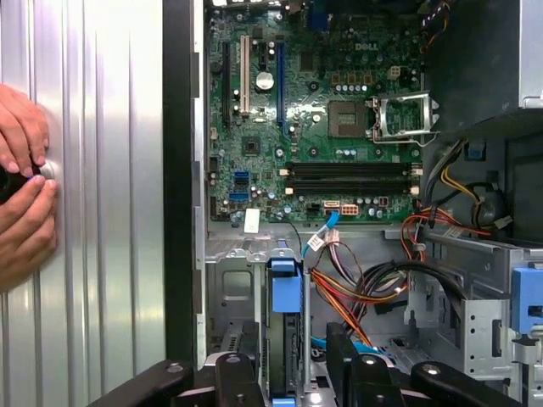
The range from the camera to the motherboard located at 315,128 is 0.38m.
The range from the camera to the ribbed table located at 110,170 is 0.40m.
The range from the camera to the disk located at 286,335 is 0.25m.
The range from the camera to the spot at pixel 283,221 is 0.39m.
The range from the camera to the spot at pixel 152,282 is 0.41m.
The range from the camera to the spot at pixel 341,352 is 0.12m.
